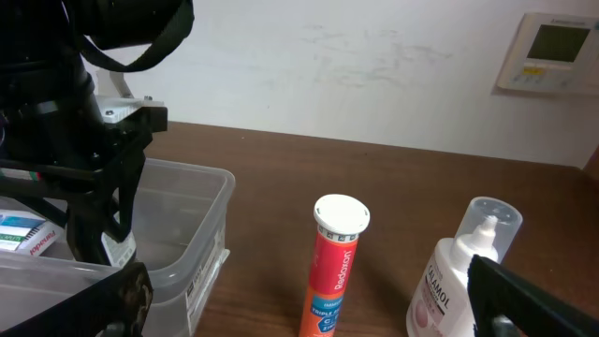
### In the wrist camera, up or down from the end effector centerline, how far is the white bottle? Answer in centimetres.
11.8 centimeters down

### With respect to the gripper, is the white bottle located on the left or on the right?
Right

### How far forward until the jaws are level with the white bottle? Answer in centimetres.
8.2 centimeters

